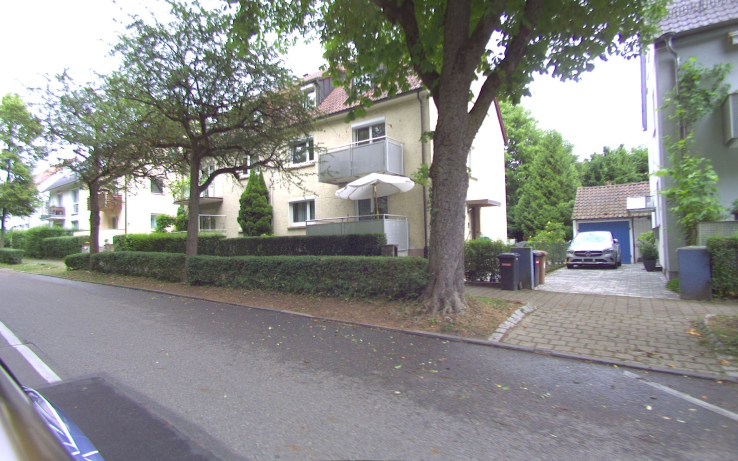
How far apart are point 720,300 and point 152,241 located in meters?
22.9

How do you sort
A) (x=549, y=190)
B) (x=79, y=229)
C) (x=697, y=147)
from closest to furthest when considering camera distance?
(x=697, y=147) → (x=549, y=190) → (x=79, y=229)

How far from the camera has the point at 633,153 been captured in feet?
105

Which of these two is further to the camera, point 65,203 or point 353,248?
point 65,203

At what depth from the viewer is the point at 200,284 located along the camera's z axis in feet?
38.6

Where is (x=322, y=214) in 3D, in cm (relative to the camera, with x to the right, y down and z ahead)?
(-193, -67, 1795)

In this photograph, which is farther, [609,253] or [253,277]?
[609,253]

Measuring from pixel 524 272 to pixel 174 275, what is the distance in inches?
417

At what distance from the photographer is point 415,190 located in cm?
1509

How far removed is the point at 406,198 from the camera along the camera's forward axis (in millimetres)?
15322

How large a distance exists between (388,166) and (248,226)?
8.51m

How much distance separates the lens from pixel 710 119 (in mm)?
9986

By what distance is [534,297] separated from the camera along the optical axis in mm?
8539

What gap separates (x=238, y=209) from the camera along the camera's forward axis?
854 inches

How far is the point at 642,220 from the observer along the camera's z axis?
18930mm

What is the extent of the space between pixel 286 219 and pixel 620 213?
55.2 feet

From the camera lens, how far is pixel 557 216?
2306 cm

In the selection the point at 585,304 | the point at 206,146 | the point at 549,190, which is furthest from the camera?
the point at 549,190

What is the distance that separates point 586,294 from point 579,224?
1323 cm

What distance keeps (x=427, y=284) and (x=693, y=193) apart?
26.0 ft

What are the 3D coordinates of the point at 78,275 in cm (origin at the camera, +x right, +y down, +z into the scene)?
(-1228, 194, 1655)

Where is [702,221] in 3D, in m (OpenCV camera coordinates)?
(7.78, -0.16, 8.81)

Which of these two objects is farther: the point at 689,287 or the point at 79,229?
the point at 79,229
